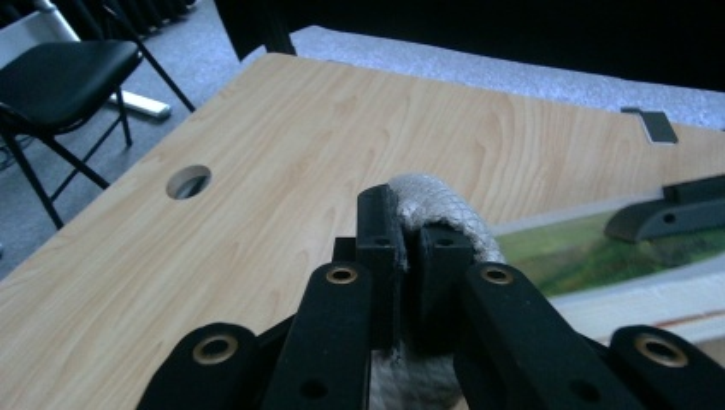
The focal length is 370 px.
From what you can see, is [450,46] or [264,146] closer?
[264,146]

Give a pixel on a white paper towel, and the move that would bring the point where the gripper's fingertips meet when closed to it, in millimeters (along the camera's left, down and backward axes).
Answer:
(428, 200), offset (-8, -9, 15)

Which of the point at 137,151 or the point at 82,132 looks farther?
the point at 82,132

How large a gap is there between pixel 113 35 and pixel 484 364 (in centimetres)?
143.6

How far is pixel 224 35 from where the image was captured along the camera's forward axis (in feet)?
6.228

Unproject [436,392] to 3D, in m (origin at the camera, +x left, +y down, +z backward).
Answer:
(-0.017, 0.043, -0.085)

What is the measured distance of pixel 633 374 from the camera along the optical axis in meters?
0.054

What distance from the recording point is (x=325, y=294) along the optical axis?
0.068 meters

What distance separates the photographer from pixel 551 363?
0.169 feet

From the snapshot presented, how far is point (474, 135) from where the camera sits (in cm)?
38.2

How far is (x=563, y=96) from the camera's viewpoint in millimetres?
1193

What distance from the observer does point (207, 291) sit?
0.308 meters

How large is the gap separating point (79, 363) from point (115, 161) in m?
1.321

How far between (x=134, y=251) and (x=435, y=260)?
351 millimetres

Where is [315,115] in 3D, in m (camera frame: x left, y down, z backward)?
(0.055, -0.106, -0.437)

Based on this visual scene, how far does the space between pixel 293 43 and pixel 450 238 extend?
166.8 cm

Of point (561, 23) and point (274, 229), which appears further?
point (561, 23)

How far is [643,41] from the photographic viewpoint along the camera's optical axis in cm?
98.6
